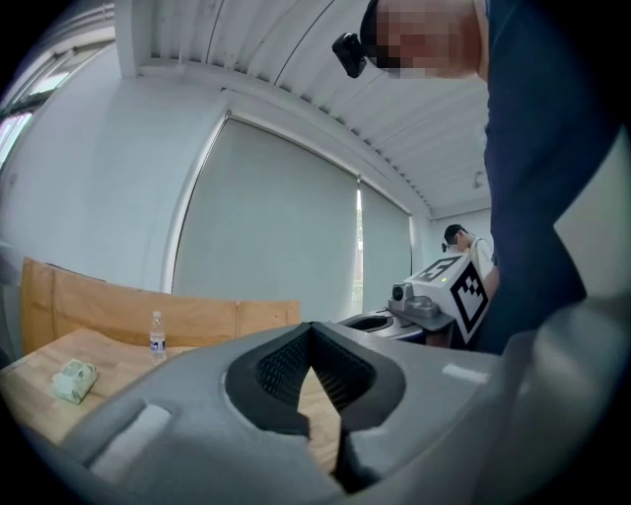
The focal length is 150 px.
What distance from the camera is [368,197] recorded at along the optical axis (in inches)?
80.29

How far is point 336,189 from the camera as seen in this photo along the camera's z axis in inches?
66.44

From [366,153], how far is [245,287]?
210.8cm

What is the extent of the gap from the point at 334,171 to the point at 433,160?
65.95 inches

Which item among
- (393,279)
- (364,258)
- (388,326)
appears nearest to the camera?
(388,326)

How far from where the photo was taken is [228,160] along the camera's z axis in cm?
102.1

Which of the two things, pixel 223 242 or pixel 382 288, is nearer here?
pixel 223 242

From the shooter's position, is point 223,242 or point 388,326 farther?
point 223,242

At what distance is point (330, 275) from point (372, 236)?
3.000 feet

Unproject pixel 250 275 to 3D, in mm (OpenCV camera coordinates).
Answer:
(-469, 176, 1045)

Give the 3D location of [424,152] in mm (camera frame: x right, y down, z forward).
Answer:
(1632, -1481, 1670)

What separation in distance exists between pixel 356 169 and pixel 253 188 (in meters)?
1.412

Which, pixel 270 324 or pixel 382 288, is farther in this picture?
pixel 382 288

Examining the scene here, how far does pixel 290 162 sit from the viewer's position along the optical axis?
1.369 meters

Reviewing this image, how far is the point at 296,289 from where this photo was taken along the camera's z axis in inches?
48.88

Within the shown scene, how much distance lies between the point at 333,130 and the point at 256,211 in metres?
1.289

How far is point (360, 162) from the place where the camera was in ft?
5.907

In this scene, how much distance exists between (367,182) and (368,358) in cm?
240.6

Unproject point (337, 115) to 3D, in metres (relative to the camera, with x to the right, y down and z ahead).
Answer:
(0.275, -1.613, 1.390)

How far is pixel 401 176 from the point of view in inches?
89.72

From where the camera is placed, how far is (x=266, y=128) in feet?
4.032

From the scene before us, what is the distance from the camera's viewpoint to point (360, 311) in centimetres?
164.8

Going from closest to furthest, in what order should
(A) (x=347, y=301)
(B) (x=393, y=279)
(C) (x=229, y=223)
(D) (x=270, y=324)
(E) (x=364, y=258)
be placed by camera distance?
(D) (x=270, y=324) < (C) (x=229, y=223) < (A) (x=347, y=301) < (E) (x=364, y=258) < (B) (x=393, y=279)
